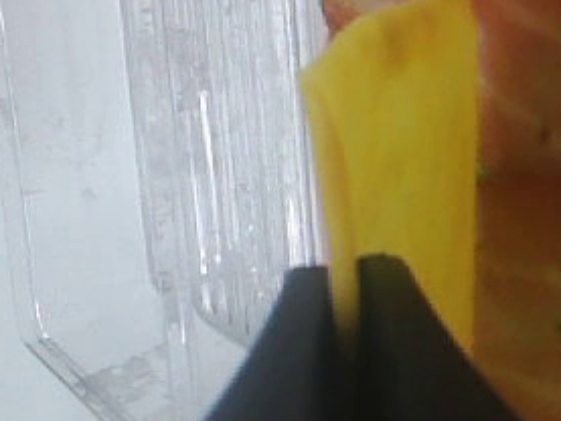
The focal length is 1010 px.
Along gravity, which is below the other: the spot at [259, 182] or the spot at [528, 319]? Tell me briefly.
Of the spot at [259, 182] and the spot at [528, 319], the spot at [259, 182] is lower.

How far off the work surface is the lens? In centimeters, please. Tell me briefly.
The camera is 15 centimetres above the work surface.

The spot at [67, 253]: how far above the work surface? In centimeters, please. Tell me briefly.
Measured up from the work surface, the spot at [67, 253] is at 3 centimetres.

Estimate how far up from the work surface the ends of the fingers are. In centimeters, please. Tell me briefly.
To bring its tips level with the work surface, the hand must descend 9 centimetres.

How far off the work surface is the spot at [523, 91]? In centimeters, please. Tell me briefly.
The spot at [523, 91] is 3 centimetres above the work surface.

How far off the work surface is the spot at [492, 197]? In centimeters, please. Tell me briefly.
Relative to the work surface, the height of the spot at [492, 197] is 3 centimetres.

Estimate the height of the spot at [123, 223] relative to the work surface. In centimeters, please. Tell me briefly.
Relative to the work surface, the height of the spot at [123, 223] is 0 centimetres.

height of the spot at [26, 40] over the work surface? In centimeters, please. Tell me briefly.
Measured up from the work surface, the spot at [26, 40] is at 3 centimetres.

